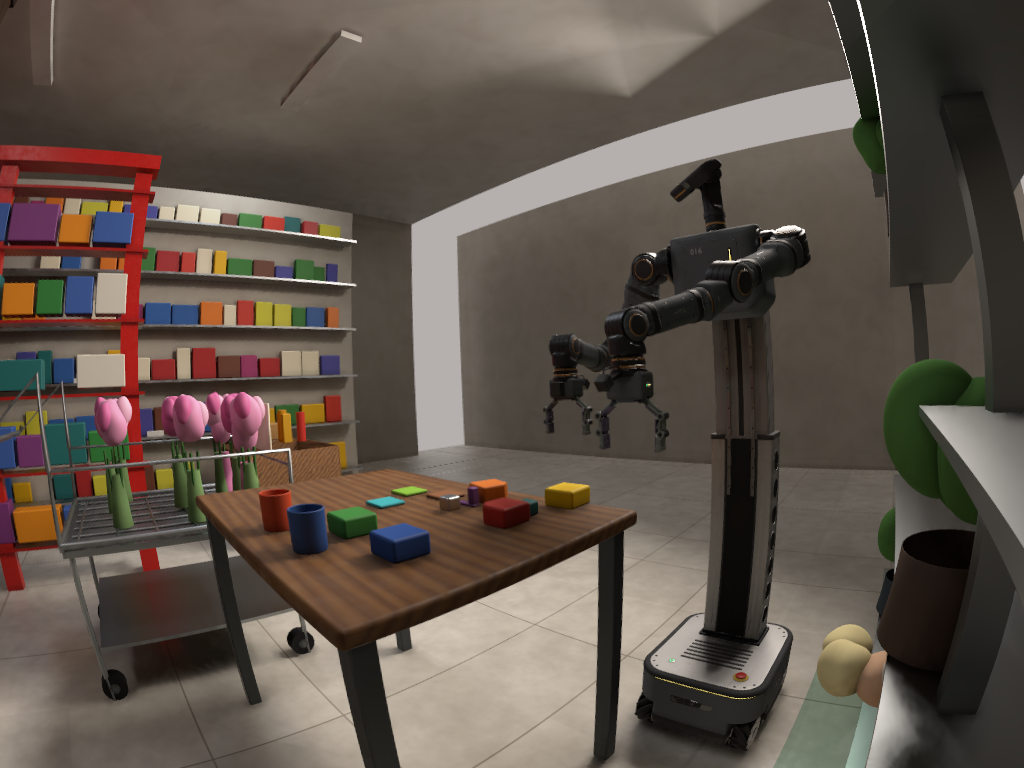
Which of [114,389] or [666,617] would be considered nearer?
[666,617]

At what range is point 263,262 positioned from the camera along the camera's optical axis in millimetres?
4185

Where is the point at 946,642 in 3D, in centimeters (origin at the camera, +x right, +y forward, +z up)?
(70.0, 48.4, -41.6)

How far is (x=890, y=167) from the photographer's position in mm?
656

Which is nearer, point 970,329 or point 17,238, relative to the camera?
point 17,238

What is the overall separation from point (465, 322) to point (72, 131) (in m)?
6.913

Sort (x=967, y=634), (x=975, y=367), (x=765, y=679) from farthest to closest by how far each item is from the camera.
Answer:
(x=975, y=367) → (x=765, y=679) → (x=967, y=634)

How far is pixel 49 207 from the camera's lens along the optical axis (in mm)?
1889

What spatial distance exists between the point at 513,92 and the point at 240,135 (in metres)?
2.852

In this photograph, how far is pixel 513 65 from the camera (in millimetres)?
3554

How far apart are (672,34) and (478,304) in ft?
19.478

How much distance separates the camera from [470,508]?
4.124 feet

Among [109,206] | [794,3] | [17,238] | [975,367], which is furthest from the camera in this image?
[975,367]

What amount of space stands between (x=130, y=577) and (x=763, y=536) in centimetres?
275.8

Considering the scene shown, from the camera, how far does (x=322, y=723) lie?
129.2cm

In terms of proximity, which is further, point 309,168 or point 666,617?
point 309,168

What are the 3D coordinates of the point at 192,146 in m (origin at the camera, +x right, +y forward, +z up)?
(-3.454, 4.060, 2.568)

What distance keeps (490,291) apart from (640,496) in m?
4.951

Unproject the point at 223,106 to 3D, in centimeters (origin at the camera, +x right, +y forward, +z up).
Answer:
(-270.0, 350.2, 259.7)

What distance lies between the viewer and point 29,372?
186.5 centimetres

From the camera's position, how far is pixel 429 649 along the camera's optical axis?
186.1 cm

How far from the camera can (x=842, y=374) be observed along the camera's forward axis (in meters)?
4.533

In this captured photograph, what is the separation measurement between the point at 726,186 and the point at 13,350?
300.43 inches
